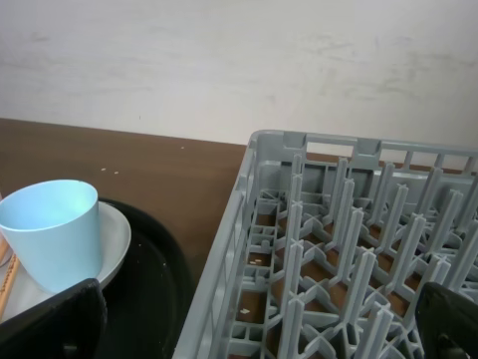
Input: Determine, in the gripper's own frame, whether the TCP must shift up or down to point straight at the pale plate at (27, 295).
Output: Down.
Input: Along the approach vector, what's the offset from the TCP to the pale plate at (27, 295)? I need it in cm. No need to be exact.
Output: 15 cm.
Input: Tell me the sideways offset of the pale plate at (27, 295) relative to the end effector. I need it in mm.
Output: Left 212 mm.
